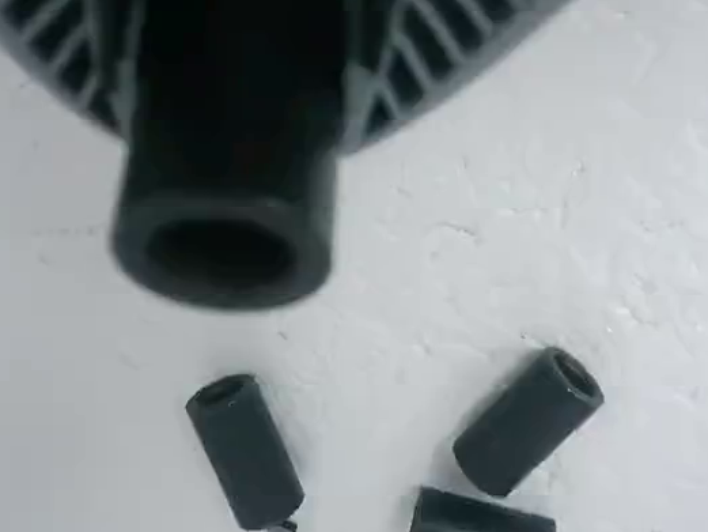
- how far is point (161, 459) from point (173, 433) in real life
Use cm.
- 1.1cm
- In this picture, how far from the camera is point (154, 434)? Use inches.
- 9.7in
